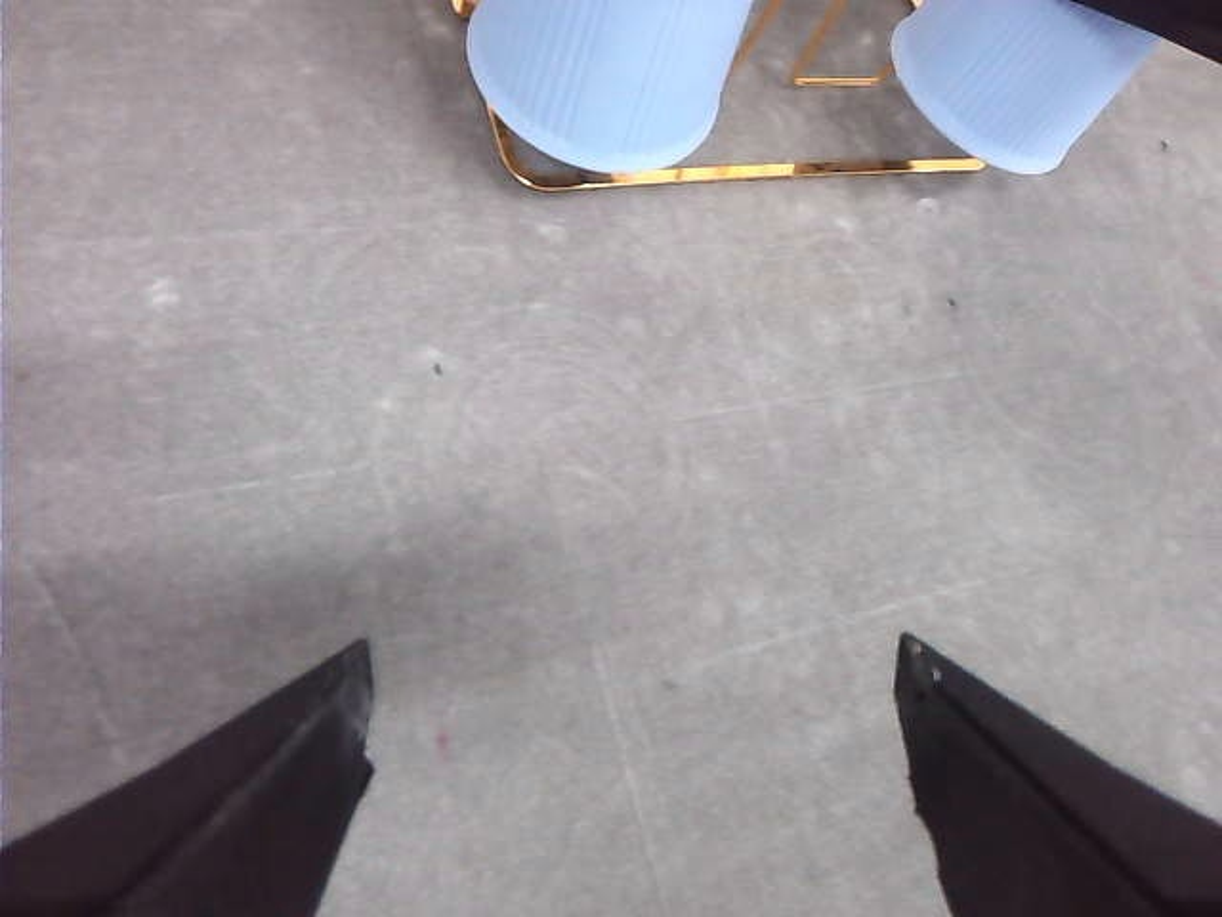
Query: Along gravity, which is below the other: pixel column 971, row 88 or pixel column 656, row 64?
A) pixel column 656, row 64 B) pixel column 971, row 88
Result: B) pixel column 971, row 88
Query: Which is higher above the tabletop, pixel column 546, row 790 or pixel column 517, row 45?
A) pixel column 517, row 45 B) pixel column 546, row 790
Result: A) pixel column 517, row 45
